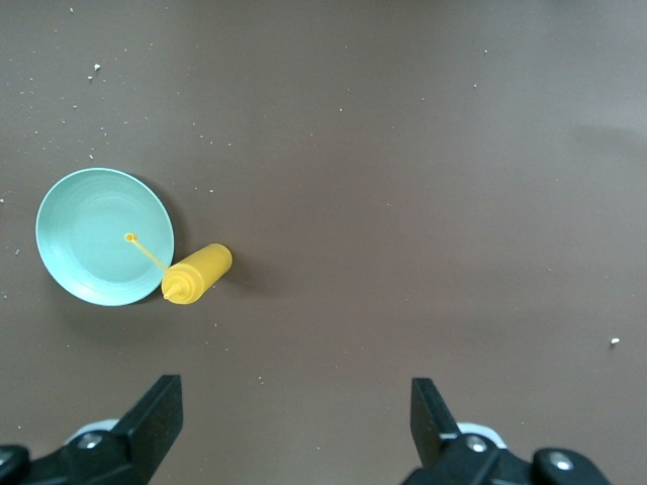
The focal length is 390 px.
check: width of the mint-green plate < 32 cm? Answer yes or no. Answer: Yes
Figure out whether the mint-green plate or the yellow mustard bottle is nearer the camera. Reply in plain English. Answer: Checking the yellow mustard bottle against the mint-green plate, the one with less depth is the yellow mustard bottle.
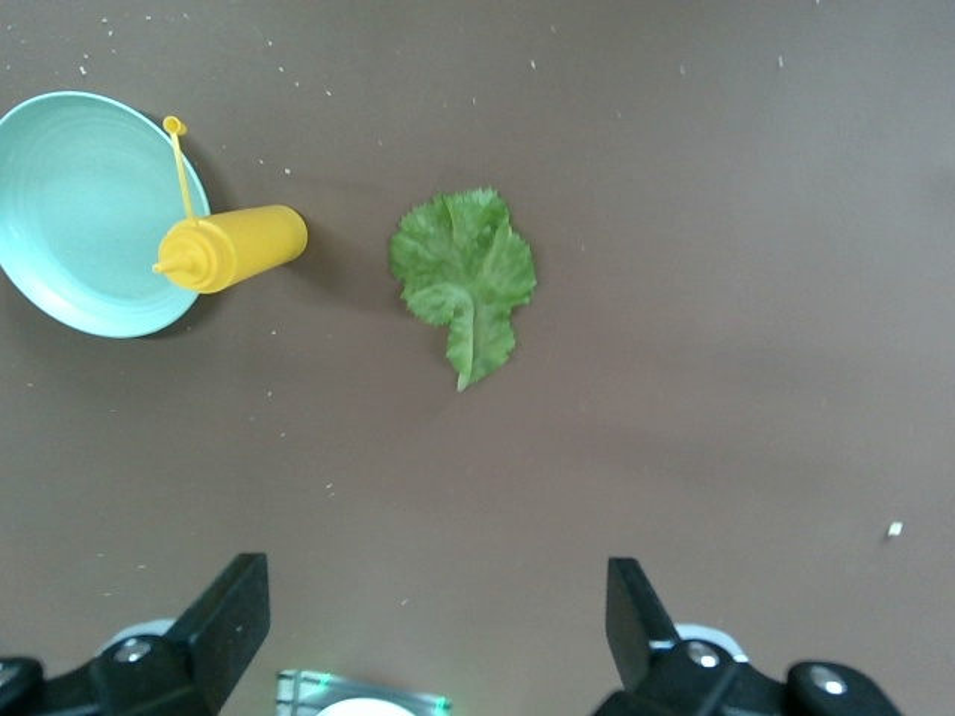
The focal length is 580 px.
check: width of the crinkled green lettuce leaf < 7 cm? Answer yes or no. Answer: No
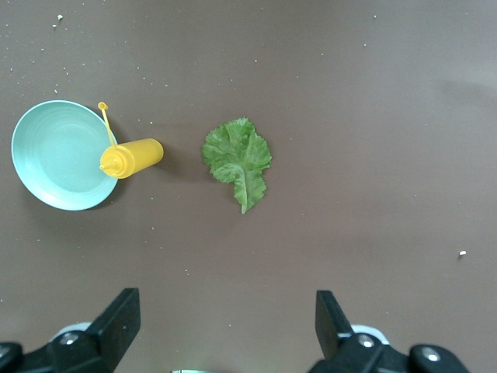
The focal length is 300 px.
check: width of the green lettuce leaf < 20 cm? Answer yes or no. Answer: Yes
